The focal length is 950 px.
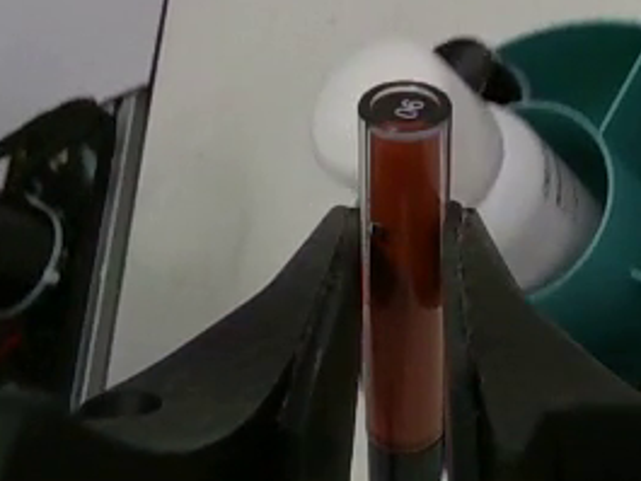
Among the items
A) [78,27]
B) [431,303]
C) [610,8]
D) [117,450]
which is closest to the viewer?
[117,450]

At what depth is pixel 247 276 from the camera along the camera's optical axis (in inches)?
18.93

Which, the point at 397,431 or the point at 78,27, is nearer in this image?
the point at 397,431

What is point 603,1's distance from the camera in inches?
16.19

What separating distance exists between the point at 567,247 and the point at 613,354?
0.146 feet

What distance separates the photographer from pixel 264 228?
48.7 cm

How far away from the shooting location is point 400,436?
0.163m

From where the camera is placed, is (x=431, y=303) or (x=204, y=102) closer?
(x=431, y=303)

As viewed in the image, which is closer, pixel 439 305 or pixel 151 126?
pixel 439 305

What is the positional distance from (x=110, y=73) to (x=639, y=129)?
413 mm

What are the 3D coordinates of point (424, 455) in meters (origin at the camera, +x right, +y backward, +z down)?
(0.018, -0.167, 0.037)

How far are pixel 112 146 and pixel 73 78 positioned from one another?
87mm

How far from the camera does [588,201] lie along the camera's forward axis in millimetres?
253

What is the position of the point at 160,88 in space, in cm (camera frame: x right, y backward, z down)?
(-9.6, -58.9, -9.4)

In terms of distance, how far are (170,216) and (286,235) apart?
0.293ft

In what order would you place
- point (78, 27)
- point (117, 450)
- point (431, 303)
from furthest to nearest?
1. point (78, 27)
2. point (431, 303)
3. point (117, 450)

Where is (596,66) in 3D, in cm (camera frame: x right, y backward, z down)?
(9.2, -30.4, -5.8)

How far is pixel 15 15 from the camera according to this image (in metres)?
0.730

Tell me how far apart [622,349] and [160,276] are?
30.4 cm

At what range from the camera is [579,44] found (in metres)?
0.299

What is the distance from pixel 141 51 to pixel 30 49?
0.130 meters

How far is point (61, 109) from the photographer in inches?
23.82

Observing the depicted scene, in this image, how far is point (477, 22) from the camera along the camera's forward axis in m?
0.453
